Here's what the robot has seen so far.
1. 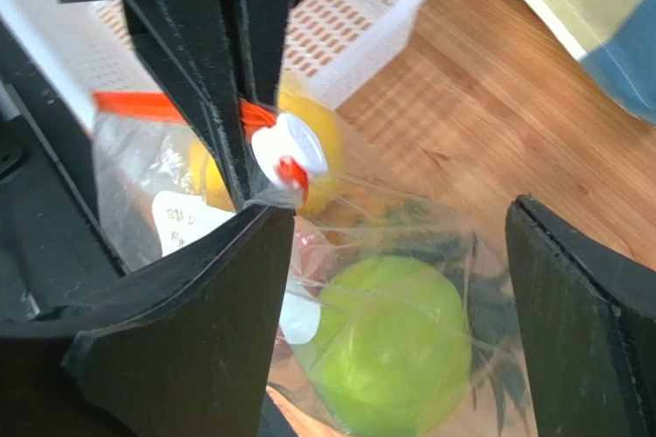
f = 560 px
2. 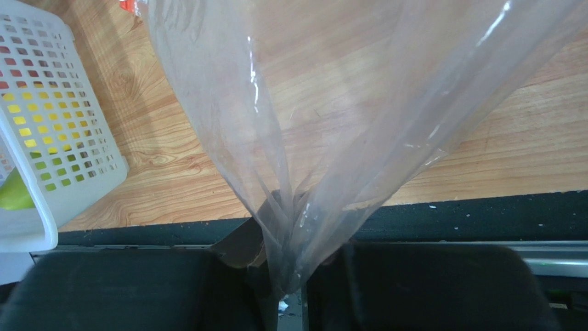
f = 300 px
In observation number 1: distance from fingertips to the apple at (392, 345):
3.9 inches
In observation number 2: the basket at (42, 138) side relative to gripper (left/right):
left
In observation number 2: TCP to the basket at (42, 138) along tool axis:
4.1 inches
